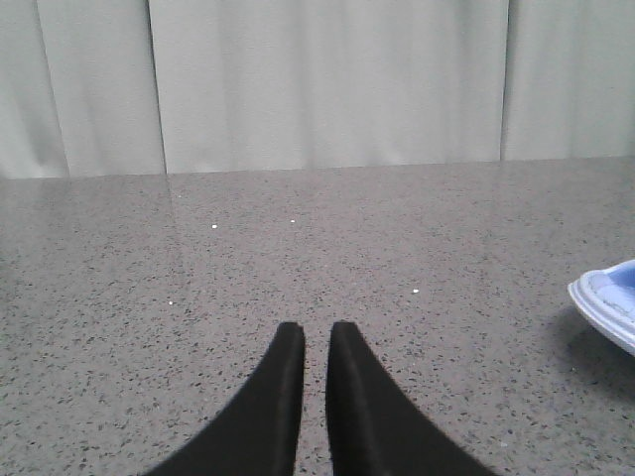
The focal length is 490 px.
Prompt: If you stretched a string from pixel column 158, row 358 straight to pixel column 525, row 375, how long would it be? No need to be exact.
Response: 20 cm

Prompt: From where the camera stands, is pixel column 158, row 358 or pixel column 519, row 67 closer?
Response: pixel column 158, row 358

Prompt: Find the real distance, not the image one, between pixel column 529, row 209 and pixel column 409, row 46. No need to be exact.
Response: 25 cm

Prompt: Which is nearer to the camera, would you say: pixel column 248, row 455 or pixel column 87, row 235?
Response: pixel column 248, row 455

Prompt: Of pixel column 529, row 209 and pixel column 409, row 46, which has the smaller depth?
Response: pixel column 529, row 209

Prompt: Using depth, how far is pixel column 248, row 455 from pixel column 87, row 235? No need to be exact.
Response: 43 cm

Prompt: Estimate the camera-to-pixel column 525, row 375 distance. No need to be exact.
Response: 25 cm

